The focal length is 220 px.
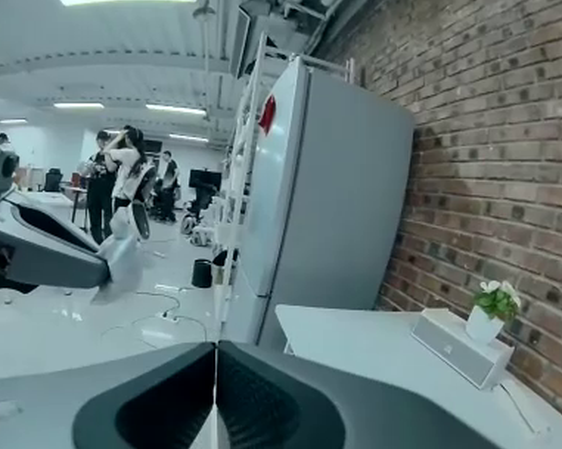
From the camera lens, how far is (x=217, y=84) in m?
3.348

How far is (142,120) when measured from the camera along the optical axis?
329.9cm

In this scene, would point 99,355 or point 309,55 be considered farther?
point 309,55

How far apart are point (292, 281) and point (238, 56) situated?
8.402ft

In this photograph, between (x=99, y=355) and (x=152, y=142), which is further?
(x=152, y=142)

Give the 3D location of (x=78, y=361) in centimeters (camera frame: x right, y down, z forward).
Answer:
(-101.9, 74.4, 73.6)

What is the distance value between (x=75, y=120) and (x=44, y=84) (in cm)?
114.1

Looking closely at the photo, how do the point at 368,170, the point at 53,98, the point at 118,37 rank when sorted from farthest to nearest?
the point at 53,98, the point at 118,37, the point at 368,170

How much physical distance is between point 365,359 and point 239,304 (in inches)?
26.38

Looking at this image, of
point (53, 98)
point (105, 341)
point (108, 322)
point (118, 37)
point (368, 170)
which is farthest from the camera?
point (53, 98)

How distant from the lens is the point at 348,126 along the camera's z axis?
0.765 metres

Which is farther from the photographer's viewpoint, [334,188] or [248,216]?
[248,216]

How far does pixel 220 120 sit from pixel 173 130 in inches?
35.43

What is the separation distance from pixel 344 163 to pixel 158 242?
315.7 centimetres

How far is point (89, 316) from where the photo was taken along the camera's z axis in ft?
3.545

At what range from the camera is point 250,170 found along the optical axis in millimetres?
1196

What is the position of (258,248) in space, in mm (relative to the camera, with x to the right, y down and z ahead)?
(-81, 91, 834)

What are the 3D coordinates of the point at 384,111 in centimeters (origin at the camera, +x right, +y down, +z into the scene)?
(40.4, -41.7, 80.3)

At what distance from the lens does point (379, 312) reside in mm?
696

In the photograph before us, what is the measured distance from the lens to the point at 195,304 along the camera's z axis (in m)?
1.717

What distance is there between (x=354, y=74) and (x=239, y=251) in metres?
1.283

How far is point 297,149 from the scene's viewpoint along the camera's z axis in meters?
0.720

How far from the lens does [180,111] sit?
138.49 inches
